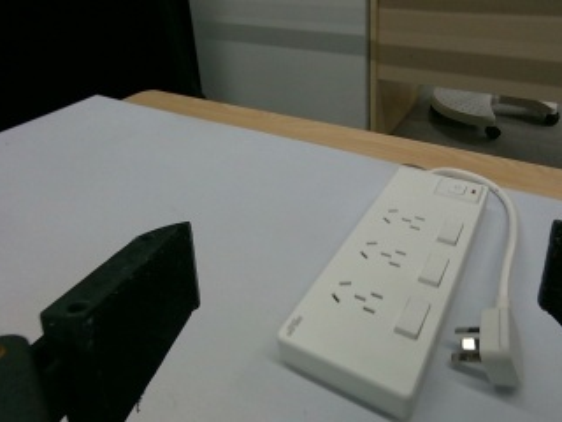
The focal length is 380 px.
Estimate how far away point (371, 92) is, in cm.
154.8
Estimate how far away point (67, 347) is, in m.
0.06
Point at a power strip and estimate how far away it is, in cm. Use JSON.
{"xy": [385, 287], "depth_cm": 25.4}
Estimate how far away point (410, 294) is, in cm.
24.8
